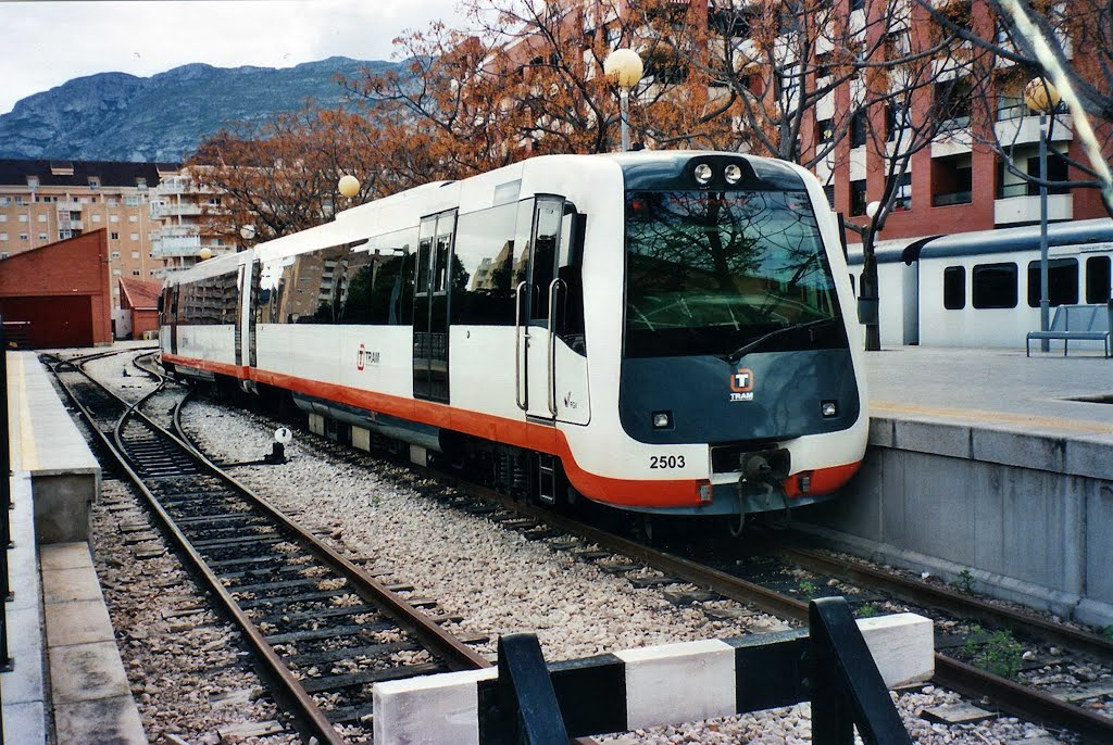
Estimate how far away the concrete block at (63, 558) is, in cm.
768.0
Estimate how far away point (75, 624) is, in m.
6.03
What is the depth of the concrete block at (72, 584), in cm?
686.7
